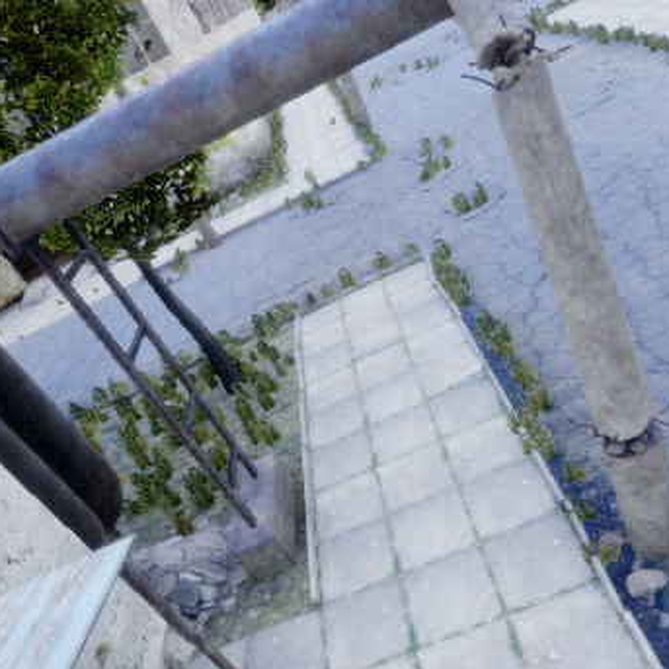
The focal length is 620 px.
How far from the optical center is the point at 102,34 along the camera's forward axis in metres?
10.0

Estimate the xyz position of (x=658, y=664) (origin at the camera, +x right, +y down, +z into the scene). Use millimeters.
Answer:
(2706, 2752, 4785)

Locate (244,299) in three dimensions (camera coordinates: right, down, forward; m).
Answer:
(-2.29, -0.82, 16.66)

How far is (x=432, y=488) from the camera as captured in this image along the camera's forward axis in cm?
788

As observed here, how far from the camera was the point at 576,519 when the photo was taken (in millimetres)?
6322

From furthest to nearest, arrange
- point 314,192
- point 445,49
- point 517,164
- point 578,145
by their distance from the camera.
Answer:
point 445,49 > point 314,192 > point 578,145 > point 517,164

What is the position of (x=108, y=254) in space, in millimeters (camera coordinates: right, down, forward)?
(-3315, -1119, 9626)

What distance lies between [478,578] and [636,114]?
1291 centimetres

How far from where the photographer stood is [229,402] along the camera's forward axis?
12.3 m

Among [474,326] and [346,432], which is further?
[474,326]

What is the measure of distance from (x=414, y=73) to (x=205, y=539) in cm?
2797

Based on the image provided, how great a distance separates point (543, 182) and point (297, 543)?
18.7 feet

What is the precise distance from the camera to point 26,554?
579 centimetres

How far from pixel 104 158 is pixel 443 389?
5.80 meters

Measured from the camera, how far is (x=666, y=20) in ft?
66.2

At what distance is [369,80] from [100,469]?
94.3 feet

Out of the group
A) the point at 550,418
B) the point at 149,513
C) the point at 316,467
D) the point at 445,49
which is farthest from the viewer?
the point at 445,49

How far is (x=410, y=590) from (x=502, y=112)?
16.2ft

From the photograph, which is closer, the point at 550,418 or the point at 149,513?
the point at 550,418

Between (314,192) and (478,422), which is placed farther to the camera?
(314,192)

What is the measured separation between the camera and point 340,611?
6.89 m

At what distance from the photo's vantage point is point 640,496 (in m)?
5.29

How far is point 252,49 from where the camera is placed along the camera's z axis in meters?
5.35
